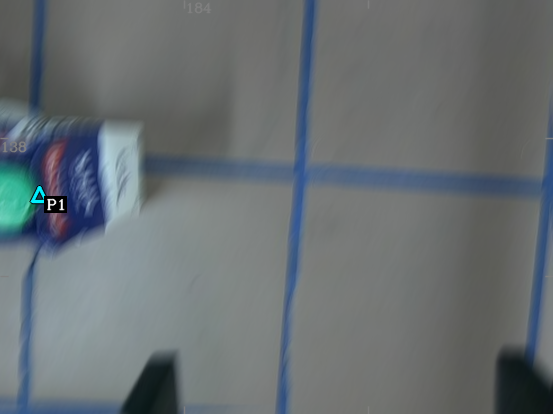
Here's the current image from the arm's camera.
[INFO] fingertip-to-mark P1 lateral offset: 172 mm left
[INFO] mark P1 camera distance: 328 mm
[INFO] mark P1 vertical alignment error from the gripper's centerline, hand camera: 28 mm up
